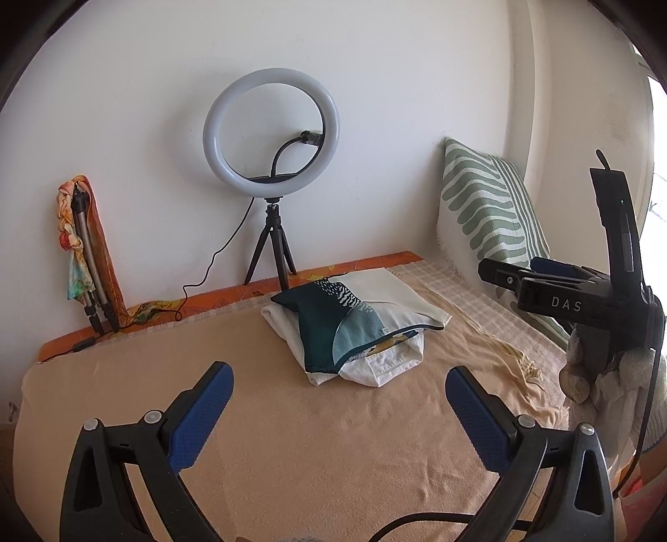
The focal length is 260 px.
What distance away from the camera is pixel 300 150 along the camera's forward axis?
0.479m

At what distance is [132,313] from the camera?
431mm

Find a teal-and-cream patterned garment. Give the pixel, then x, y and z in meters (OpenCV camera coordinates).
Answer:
[354, 309], at (0.031, 0.036, 0.422)

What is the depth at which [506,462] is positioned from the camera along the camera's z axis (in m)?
0.046

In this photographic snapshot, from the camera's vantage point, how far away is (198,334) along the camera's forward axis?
41.6 cm

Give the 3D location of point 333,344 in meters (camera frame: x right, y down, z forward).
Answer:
(-0.004, 0.080, 0.356)

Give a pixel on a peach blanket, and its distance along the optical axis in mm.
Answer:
[292,438], 277 mm

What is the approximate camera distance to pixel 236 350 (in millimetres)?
395

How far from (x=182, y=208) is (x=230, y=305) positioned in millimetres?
225

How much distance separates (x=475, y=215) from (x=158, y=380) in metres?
0.852

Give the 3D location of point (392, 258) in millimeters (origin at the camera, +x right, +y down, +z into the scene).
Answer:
(174, -89, 773)

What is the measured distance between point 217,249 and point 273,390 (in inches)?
13.10

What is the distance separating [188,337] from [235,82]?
0.447 metres

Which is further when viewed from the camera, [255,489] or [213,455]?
[213,455]

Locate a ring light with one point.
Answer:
[271, 131]

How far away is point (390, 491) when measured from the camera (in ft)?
0.720

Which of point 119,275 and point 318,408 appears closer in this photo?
point 318,408

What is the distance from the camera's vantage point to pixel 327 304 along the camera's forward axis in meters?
0.440

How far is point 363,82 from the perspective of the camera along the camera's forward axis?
46.2 cm

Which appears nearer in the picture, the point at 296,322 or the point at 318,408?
the point at 318,408
